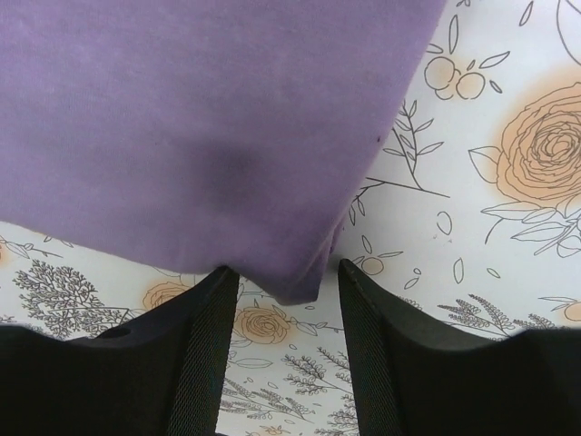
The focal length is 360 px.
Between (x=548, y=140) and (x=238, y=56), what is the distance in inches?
4.03

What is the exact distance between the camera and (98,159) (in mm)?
129

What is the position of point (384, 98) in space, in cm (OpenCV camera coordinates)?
(2.9, -3.8, 10.9)

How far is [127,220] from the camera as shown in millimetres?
143

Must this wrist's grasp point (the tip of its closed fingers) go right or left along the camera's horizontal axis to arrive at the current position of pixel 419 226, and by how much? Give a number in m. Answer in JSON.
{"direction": "right", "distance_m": 0.051}

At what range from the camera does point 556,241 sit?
0.133 meters

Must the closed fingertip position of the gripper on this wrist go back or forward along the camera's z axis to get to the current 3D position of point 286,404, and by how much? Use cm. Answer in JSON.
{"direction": "forward", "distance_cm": 6.0}

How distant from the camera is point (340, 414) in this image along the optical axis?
208 millimetres

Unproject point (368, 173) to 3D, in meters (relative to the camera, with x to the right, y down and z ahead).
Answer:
(0.028, -0.017, 0.127)

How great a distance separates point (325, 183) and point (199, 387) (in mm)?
74

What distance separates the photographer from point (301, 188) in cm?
12.7

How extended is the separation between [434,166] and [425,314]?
57 mm

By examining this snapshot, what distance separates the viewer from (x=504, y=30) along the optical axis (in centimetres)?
10.1

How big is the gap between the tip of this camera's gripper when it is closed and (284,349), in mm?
58

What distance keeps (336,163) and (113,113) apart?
0.252ft

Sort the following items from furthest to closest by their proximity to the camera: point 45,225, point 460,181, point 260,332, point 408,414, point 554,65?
1. point 260,332
2. point 45,225
3. point 460,181
4. point 554,65
5. point 408,414

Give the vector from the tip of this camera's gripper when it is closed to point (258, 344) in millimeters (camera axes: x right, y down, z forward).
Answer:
(-15, 44, 35)

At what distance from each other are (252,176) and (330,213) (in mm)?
31

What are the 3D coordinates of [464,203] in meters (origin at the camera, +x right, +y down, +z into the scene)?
(0.063, -0.007, 0.129)

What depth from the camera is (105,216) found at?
14.3 cm

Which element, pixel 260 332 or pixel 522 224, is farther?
pixel 260 332

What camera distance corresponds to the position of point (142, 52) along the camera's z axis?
0.352 feet

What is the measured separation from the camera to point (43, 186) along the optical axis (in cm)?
13.8

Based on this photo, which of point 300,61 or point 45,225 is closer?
point 300,61

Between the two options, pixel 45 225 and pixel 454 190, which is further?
pixel 45 225

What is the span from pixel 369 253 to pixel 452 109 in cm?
6.2

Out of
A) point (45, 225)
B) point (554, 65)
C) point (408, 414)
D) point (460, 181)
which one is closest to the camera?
point (408, 414)
